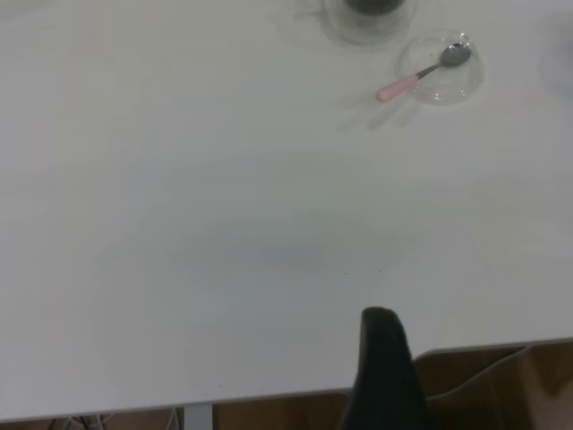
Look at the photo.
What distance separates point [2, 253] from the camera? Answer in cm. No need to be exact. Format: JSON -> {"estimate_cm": 50}
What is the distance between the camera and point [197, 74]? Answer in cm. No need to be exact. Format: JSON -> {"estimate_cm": 59}
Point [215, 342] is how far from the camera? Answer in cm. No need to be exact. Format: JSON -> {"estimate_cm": 46}
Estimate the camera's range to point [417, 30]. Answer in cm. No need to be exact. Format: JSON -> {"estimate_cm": 60}
